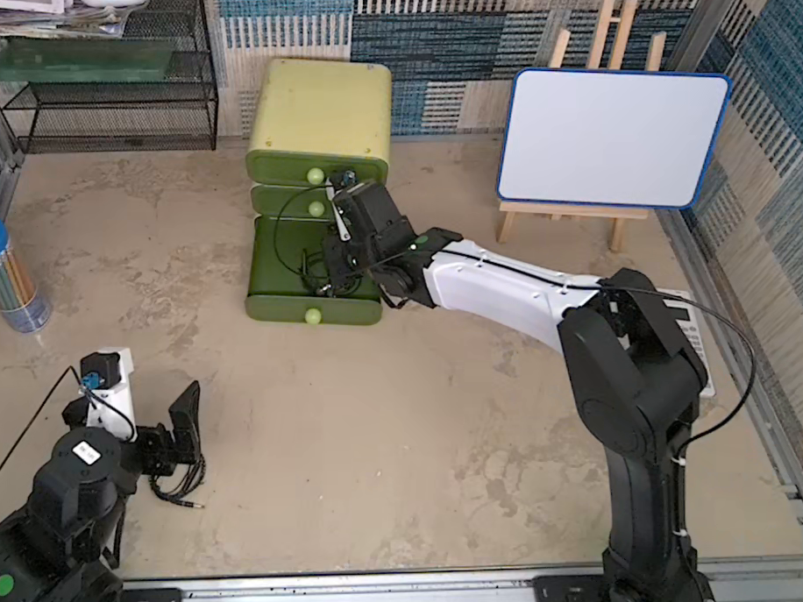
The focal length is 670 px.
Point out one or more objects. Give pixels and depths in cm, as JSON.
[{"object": "blue framed whiteboard", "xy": [557, 132], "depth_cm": 98.0}, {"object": "green tray on shelf", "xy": [103, 60], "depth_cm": 100.4}, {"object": "black wire mesh shelf", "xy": [125, 76], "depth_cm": 95.8}]
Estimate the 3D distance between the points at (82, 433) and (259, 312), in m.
0.419
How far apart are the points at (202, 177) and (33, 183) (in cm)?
30.0
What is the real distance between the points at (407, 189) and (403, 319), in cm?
26.0
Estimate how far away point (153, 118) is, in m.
1.213
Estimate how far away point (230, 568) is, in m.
0.792
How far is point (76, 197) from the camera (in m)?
1.162
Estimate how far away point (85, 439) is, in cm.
57.7
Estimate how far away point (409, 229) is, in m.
0.770
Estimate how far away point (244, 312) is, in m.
0.985
